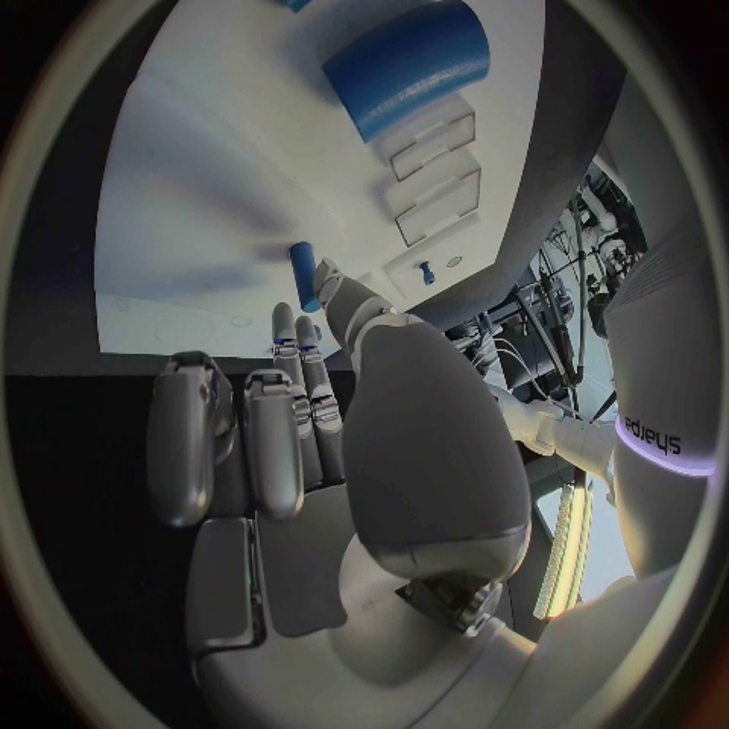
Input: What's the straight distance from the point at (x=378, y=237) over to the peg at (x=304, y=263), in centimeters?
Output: roughly 7.6 centimetres
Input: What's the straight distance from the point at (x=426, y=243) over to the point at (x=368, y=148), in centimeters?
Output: roughly 11.7 centimetres
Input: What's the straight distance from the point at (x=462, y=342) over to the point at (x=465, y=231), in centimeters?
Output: roughly 157.3 centimetres
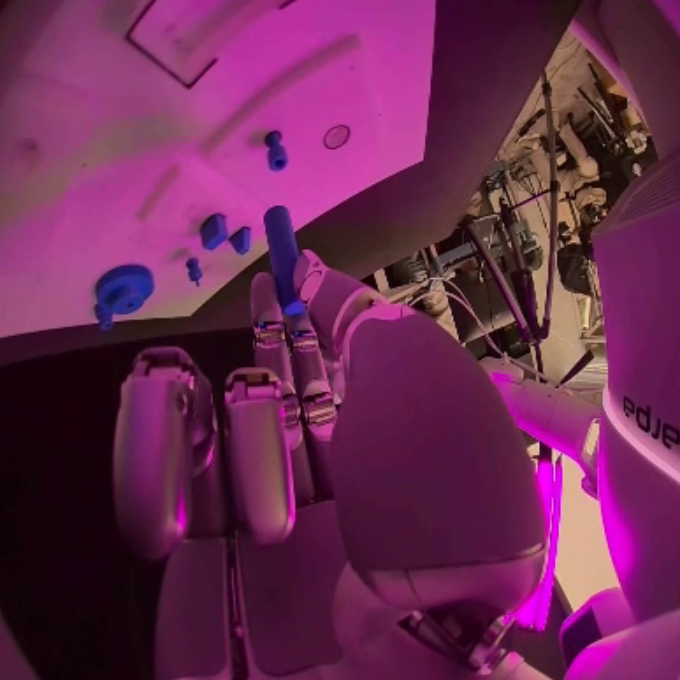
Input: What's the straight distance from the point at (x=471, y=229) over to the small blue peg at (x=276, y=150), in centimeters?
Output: roughly 62.3 centimetres
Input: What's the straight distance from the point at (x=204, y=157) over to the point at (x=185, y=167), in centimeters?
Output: roughly 1.5 centimetres
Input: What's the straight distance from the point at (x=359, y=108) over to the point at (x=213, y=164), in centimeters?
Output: roughly 10.8 centimetres
